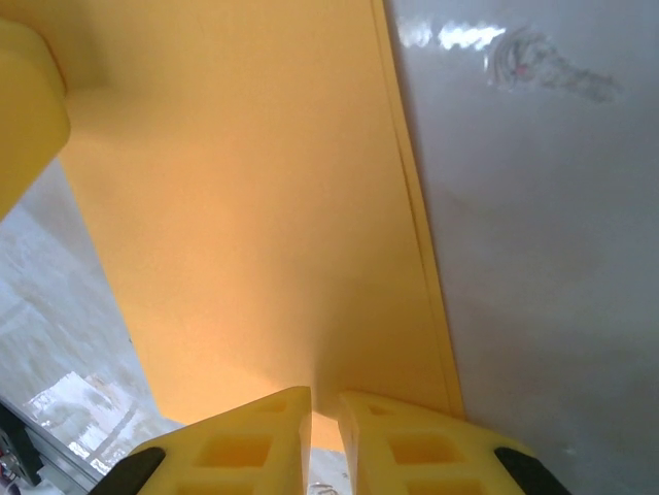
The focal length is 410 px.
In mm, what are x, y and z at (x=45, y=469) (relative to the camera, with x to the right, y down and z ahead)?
(-200, 153, 282)

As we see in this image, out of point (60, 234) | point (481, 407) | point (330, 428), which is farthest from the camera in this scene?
point (60, 234)

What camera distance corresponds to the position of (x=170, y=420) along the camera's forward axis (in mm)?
142

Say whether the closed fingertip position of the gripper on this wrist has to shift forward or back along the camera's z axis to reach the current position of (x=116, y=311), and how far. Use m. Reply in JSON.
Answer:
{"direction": "forward", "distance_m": 0.032}

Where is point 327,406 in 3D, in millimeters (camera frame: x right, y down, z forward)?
(0, 35, 92)

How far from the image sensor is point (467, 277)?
0.061 meters

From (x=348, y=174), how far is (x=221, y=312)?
51 millimetres

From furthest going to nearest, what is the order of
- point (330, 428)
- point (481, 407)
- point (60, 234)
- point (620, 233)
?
point (60, 234)
point (330, 428)
point (481, 407)
point (620, 233)

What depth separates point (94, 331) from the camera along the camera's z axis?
0.142m

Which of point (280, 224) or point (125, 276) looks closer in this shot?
point (280, 224)

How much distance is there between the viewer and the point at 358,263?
7.0cm

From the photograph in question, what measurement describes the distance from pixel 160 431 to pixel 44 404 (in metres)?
0.110

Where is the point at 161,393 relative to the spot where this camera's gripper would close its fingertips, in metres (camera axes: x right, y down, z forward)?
(-0.057, 0.012, 0.041)

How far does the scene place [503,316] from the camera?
0.199 feet

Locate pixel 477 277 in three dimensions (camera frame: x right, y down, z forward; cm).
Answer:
(2.2, 0.4, 6.0)

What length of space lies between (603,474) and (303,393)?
5.3 centimetres

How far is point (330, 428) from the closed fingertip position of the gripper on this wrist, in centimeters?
0.7

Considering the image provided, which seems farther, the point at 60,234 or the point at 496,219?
the point at 60,234

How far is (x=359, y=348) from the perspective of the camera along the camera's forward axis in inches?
3.08

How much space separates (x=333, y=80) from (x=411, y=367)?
0.166ft

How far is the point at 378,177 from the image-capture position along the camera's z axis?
0.061 metres

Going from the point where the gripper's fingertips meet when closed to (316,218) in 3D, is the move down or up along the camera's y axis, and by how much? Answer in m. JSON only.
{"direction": "up", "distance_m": 0.041}

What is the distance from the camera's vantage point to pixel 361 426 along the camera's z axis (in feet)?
0.230

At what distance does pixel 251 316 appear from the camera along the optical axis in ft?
0.300

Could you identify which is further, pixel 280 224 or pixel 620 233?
pixel 280 224
